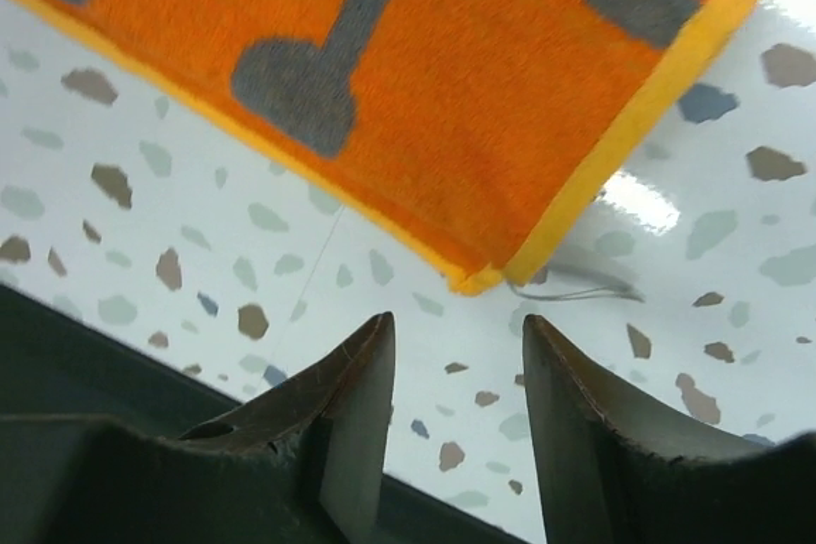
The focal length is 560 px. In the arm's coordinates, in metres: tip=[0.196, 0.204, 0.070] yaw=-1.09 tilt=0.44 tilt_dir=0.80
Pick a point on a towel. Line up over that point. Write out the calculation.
Towel: at (456, 69)
Spot straight below the gripper: (478, 256)
Gap right in the image ≈ -0.007 m
Gap up in the image ≈ 0.061 m
Image right, in the arm's axes = (cos(yaw), sin(yaw)) = (cos(-1.09), sin(-1.09)) = (0.462, -0.887)
Image up, in the arm's axes = (-sin(yaw), cos(yaw)) = (0.887, 0.462)
Move = gap right × image right + gap up × image up = -0.007 × (0.462, -0.887) + 0.061 × (0.887, 0.462) = (0.051, 0.034) m
Target = tip + move = (0.196, 0.204) + (0.051, 0.034) = (0.247, 0.238) m
Length of the move = √(0.051² + 0.034²) = 0.061 m
Already lined up (within 0.02 m)? 0.061 ≥ 0.02, so no
